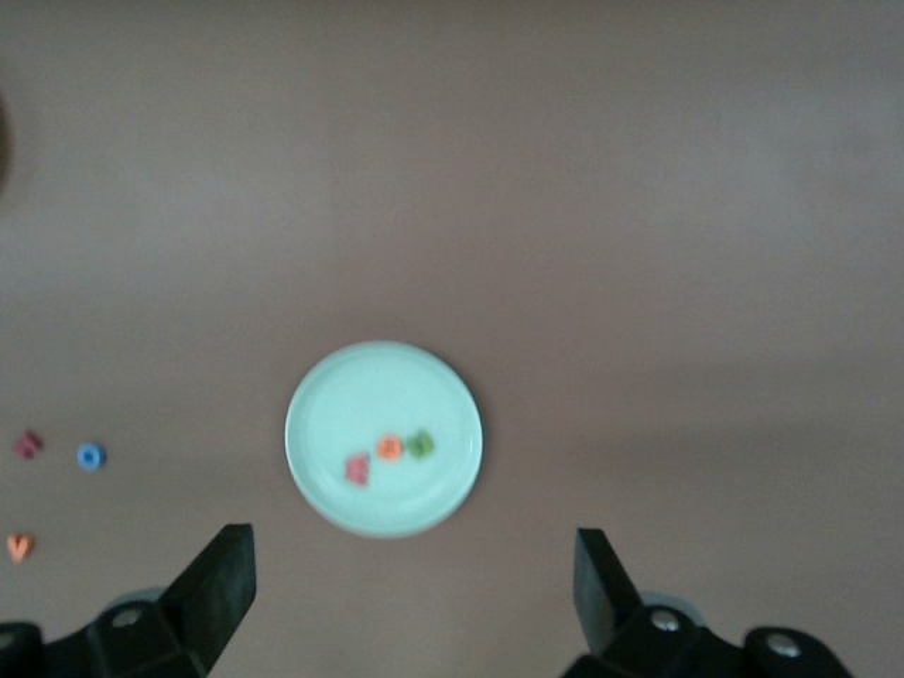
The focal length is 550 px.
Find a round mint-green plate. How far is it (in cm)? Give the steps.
Position in the image: (369, 391)
Opposite edges: (383, 342), (383, 537)
Span in the image = 537 - 342 = 195 px
Physical span ≈ 20.5 cm
Depth = focal length * physical span / span in the image = 550 * 20.5 / 195 = 57.8 cm
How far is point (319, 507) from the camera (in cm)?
56.2
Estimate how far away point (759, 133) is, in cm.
51.5
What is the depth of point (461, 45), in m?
0.512
